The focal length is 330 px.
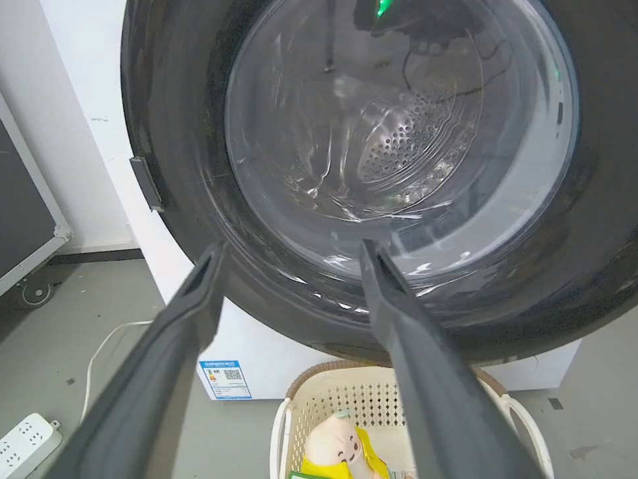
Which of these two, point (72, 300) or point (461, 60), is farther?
point (72, 300)

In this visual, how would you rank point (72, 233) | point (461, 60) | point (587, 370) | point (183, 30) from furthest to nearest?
point (72, 233) → point (587, 370) → point (461, 60) → point (183, 30)

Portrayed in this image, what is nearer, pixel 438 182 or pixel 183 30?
pixel 183 30

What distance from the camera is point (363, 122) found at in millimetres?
371

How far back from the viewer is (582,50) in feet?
0.871

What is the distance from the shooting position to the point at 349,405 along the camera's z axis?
0.521 meters

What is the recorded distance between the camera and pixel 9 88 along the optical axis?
0.803 metres

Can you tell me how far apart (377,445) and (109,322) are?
759 mm

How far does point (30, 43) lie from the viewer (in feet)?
2.448

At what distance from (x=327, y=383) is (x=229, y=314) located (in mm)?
182

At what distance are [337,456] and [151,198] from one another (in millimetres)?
364

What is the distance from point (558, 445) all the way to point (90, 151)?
49.75 inches

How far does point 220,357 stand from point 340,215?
0.306 metres

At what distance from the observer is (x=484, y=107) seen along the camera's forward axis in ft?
1.131

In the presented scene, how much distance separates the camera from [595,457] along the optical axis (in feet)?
1.579

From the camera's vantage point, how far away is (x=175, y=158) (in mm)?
319

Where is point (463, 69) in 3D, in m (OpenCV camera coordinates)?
(0.148, -0.175, 0.330)

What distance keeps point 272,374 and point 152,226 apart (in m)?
0.314

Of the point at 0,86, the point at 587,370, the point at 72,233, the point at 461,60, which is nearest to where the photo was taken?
the point at 461,60

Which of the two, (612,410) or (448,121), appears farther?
(612,410)

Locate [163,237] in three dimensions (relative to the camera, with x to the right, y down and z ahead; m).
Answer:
(-0.197, -0.002, 0.397)

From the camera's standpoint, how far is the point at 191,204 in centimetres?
34.2

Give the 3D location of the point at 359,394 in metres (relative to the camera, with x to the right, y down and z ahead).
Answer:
(0.061, 0.242, 0.510)
